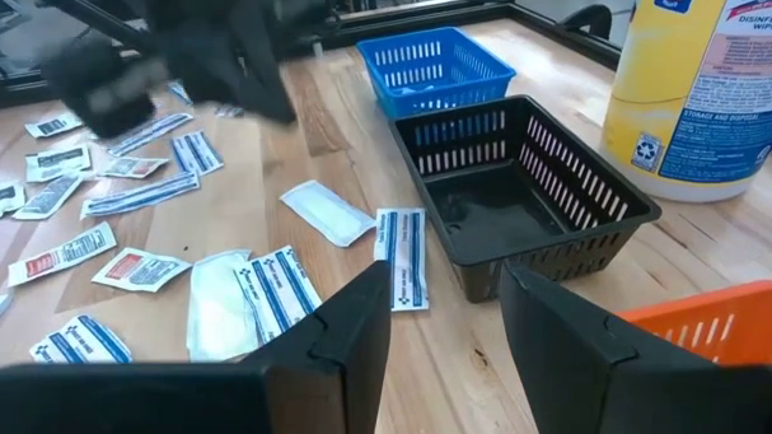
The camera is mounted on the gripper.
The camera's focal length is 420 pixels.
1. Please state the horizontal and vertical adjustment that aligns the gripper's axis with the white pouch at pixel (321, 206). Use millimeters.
77 mm to the left and 55 mm down
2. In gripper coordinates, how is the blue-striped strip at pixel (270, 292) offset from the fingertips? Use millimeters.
95 mm to the left, 81 mm down and 122 mm forward
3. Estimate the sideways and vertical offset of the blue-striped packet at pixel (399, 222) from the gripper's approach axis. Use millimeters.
17 mm to the left and 57 mm down
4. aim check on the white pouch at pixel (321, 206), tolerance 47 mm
No
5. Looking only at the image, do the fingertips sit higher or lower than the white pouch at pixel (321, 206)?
Lower
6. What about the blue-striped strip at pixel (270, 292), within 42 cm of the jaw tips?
Yes
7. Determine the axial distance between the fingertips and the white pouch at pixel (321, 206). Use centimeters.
19.9 cm
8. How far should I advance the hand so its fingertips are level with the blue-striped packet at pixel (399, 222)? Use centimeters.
17.5 cm
